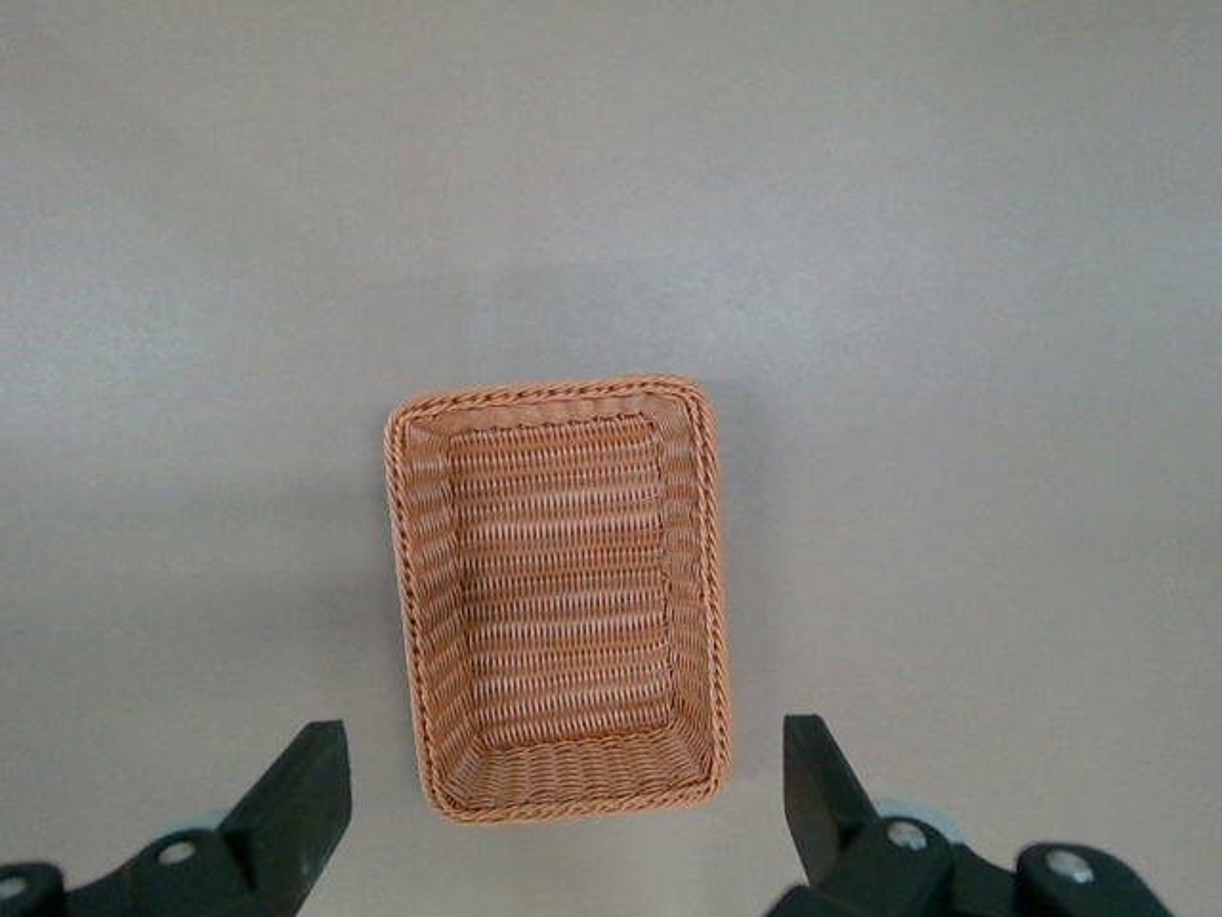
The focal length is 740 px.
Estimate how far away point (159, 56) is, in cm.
56.9
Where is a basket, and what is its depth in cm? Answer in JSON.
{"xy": [554, 507], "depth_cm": 61.2}
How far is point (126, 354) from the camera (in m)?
0.595
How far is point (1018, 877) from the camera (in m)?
0.100
